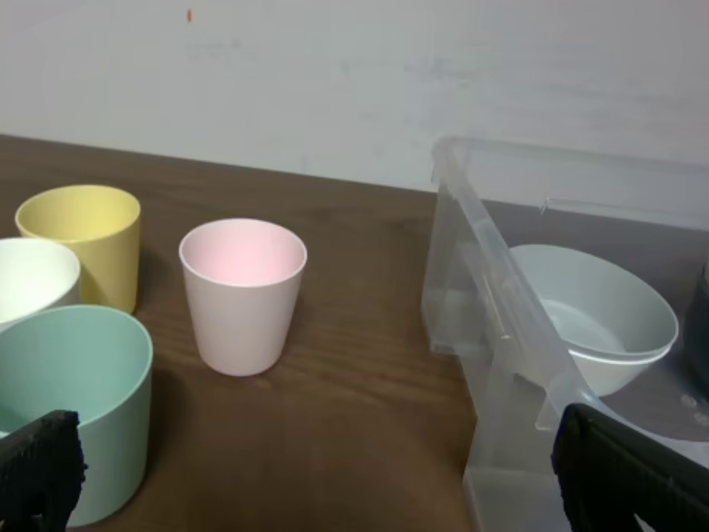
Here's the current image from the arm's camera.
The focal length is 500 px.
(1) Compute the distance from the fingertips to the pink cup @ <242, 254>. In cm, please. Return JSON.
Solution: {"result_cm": 25.3}
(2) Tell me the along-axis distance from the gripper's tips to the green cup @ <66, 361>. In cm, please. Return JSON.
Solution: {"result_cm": 13.3}
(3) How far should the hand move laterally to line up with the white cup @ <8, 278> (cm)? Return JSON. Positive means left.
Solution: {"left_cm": 17.8}
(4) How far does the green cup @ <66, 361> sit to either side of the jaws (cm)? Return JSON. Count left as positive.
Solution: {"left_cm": 12.4}
